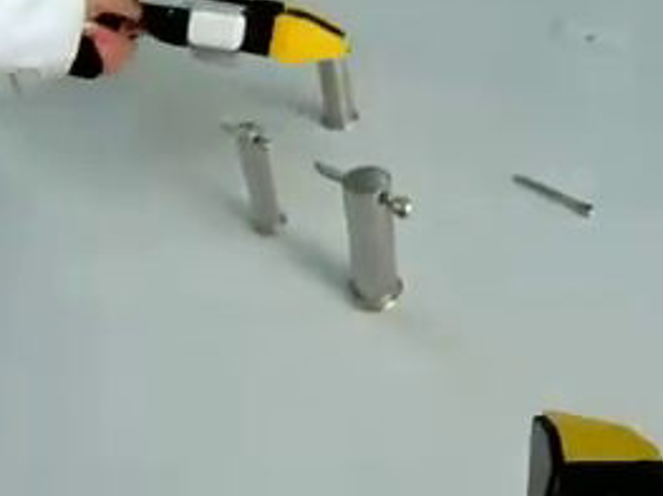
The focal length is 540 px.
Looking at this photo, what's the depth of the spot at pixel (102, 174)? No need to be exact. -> That's 37cm.
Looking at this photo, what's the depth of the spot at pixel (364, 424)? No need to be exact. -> That's 20cm.
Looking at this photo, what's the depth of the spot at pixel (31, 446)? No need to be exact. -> That's 20cm.
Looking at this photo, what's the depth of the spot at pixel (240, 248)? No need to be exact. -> That's 29cm.
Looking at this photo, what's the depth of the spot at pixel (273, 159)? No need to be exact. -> That's 35cm.
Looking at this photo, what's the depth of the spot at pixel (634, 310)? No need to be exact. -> That's 22cm.
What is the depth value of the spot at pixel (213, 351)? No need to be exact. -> Somewhere near 24cm.
